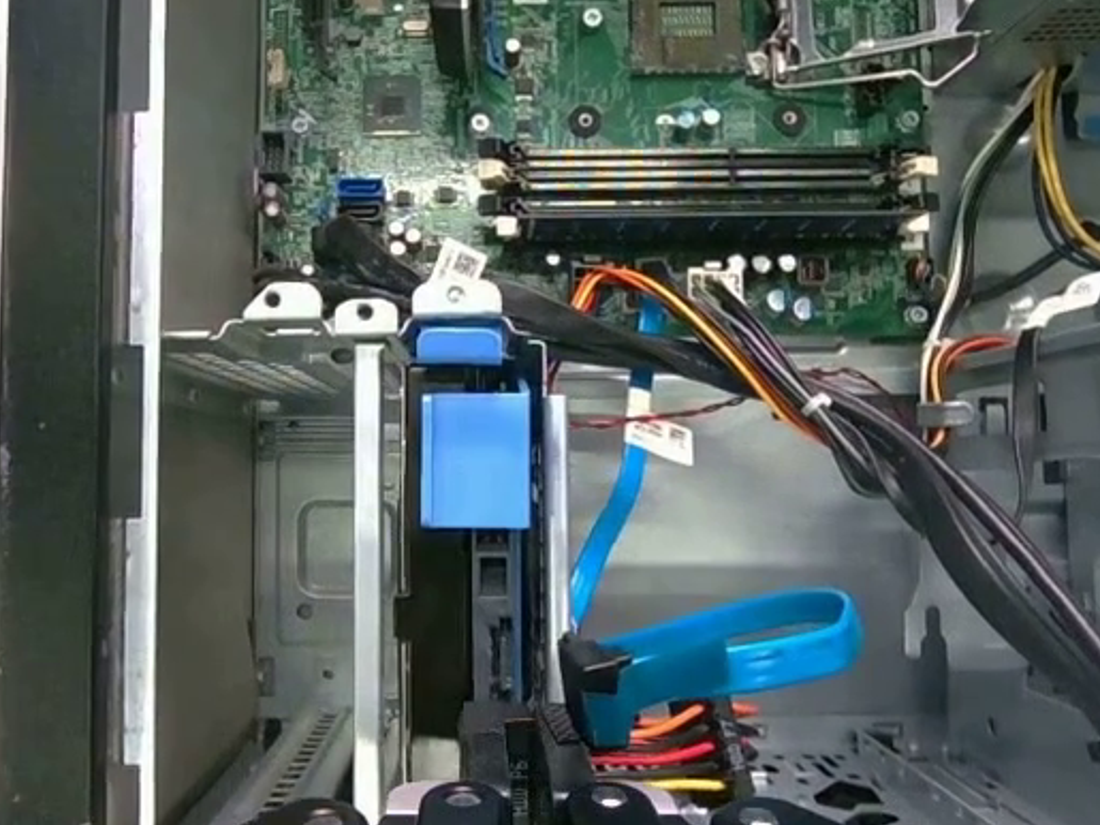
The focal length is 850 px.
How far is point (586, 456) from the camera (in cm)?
32.0
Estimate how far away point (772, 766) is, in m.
0.292
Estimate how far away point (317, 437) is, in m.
0.320
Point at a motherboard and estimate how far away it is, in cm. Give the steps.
Pixel: (530, 80)
Edges: (265, 116), (925, 116)
Size in the image = 925 - 265 = 660 px
Real size ≈ 24.2 cm
Distance from the camera = focal length * real size / size in the image = 850 * 24.2 / 660 = 31.2 cm
